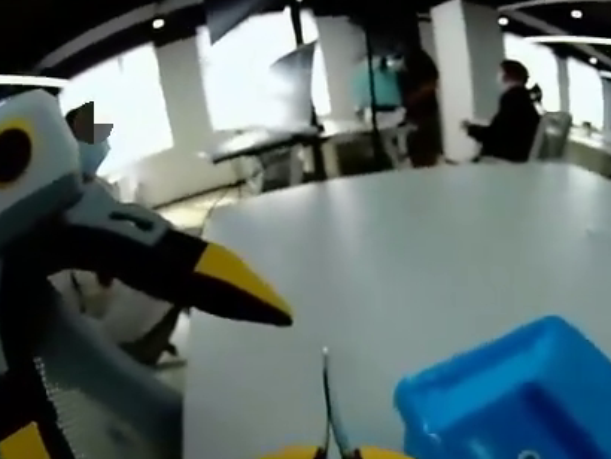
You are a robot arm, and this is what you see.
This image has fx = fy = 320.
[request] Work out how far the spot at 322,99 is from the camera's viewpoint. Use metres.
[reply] 3.920 metres or so.
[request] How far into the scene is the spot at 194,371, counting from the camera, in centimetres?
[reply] 22.4 centimetres, roughly.
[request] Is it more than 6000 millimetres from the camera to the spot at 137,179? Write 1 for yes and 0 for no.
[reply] 0
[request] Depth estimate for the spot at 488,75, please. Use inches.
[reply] Close to 116.1 inches.
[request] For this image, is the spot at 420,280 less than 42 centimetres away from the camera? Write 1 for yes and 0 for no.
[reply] 1
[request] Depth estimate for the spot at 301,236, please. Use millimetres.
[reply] Estimated at 442 millimetres.
